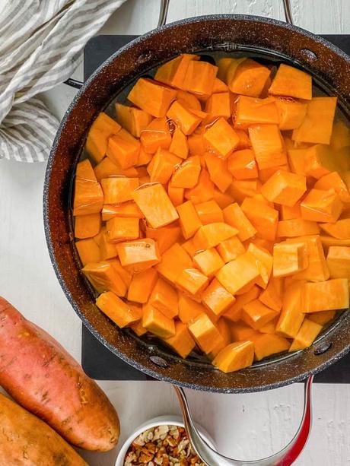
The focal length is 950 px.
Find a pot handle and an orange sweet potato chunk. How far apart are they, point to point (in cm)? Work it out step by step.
Pot handle: at (265, 461), depth ≈ 70.8 cm
Orange sweet potato chunk: at (87, 191), depth ≈ 72.8 cm
Difference in the image plane ≈ 24.4 cm
Depth difference = 72.8 - 70.8 = 2.0 cm
Straight-line distance = sqrt(difference in the image plane^2 + depth difference^2) = sqrt(24.4^2 + 2.0^2) = 24.5 cm
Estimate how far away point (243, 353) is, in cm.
71.3
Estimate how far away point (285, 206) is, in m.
0.72
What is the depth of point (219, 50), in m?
0.74
